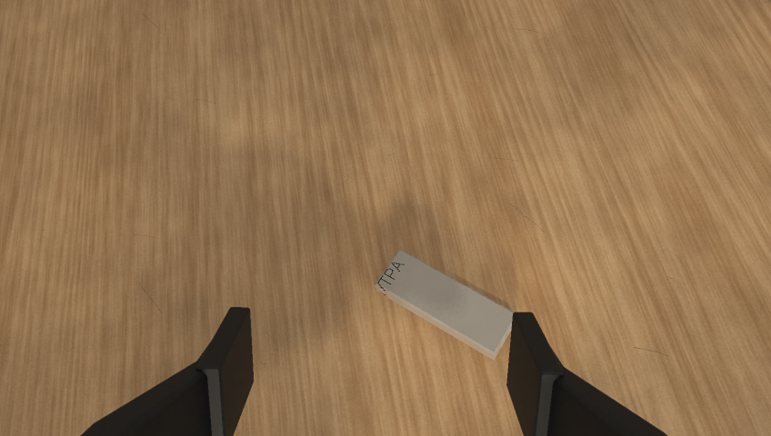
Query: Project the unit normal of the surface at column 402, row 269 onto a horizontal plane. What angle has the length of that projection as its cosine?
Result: 90°.
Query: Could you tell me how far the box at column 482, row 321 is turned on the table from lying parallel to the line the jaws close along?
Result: 33°.
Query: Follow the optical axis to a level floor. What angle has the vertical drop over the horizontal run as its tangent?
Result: 63°.
